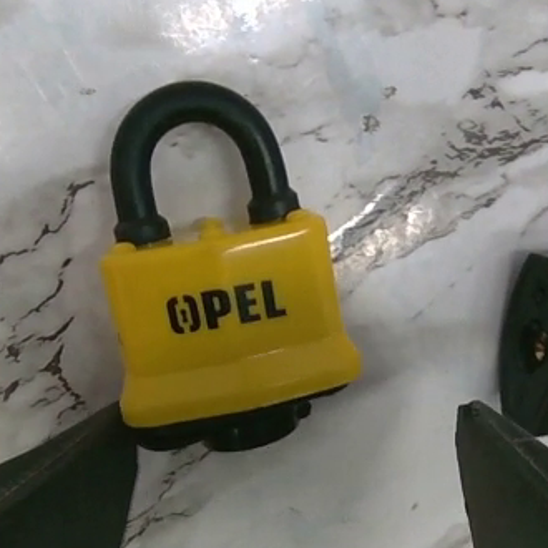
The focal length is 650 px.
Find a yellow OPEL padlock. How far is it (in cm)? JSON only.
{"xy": [226, 314], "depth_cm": 12.3}
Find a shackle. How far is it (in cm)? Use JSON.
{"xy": [171, 107], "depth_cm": 12.5}
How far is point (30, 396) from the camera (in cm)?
14.4
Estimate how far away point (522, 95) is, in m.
0.15
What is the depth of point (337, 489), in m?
0.18
